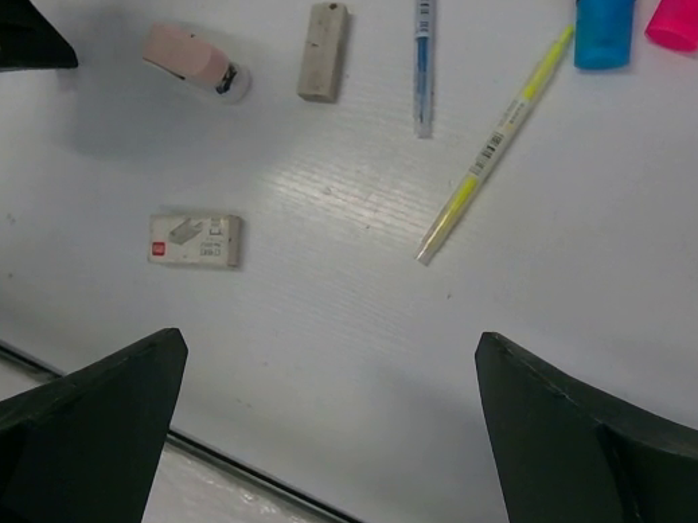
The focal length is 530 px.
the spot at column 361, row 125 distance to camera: 12.0 inches
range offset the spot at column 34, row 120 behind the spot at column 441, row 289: 3.3 inches
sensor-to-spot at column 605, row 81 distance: 10.7 inches
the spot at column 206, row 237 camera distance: 12.3 inches
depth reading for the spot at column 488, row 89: 11.3 inches
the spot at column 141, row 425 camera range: 4.7 inches
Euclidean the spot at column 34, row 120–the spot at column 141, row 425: 13.2 inches
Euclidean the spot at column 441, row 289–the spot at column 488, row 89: 4.4 inches
